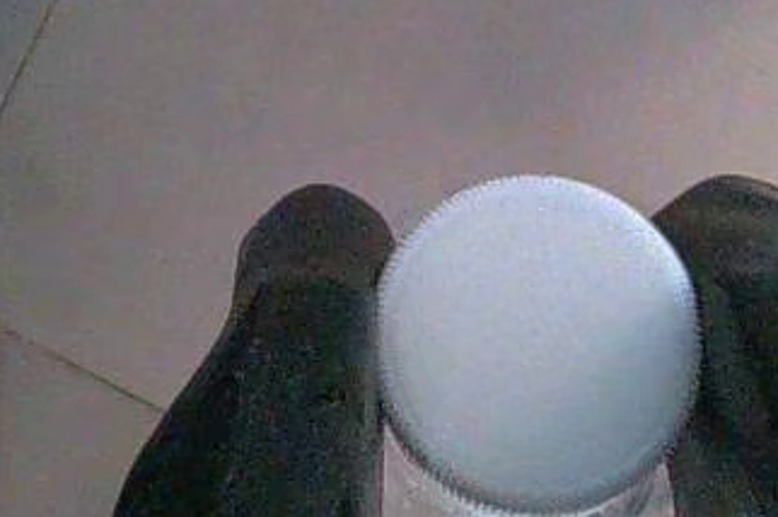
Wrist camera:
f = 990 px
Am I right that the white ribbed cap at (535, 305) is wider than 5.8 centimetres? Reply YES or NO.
NO

